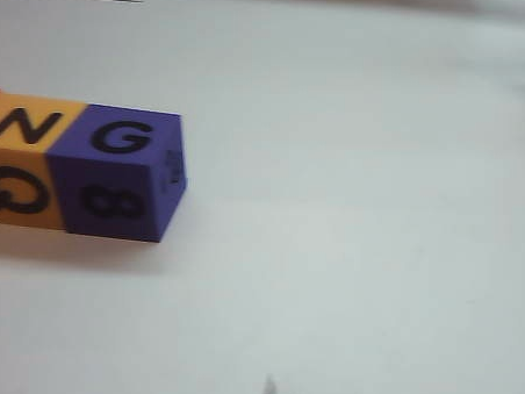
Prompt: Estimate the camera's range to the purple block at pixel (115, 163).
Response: Around 25.8 cm

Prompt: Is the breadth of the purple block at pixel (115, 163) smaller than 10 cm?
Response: Yes

